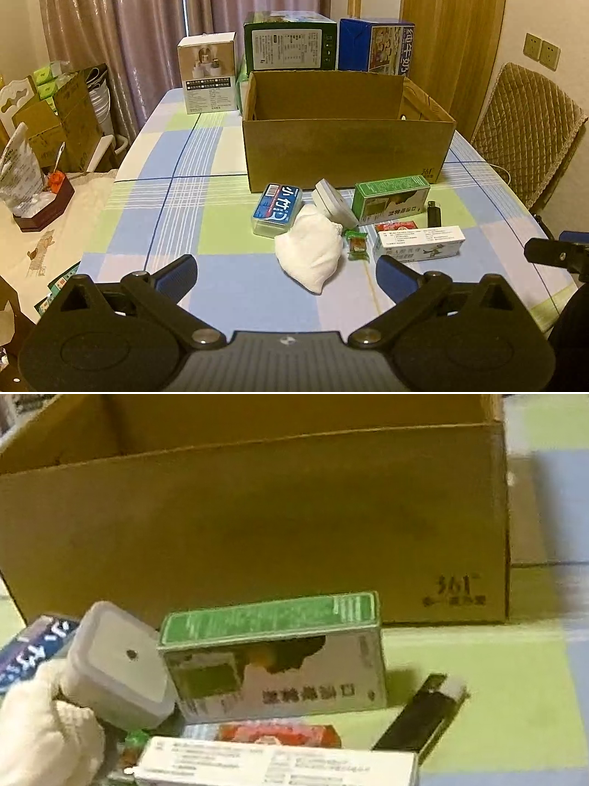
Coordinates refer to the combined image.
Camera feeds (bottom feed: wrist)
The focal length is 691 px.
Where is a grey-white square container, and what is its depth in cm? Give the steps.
Pixel: (124, 668)
Endpoints: (70, 639), (176, 705)
Apparent size = sqrt((176 - 70)**2 + (705 - 639)**2) = 125 px
Physical size ~ 7.1 cm
Depth = focal length * physical size / apparent size = 691 * 7.1 / 125 = 39.2 cm
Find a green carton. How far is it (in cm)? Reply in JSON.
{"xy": [276, 654], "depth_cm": 35.1}
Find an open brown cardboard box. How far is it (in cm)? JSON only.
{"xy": [253, 521], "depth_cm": 37.9}
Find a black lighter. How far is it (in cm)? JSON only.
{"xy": [423, 714], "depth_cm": 35.4}
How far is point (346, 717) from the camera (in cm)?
37.0
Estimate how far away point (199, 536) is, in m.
0.39
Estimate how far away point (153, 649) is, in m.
0.39
